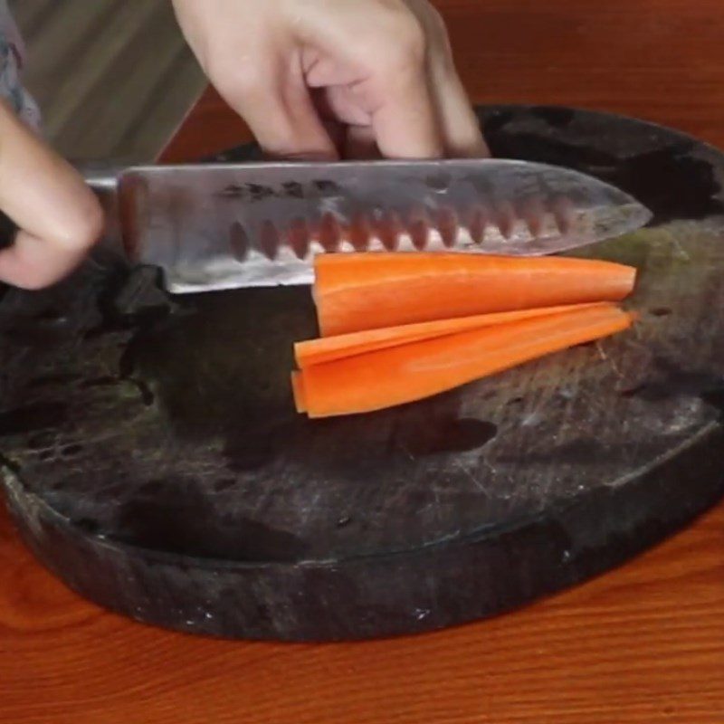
- Along its longest axis, how long is the carrot seen at (446,362) (centimeters)?
= 11.1
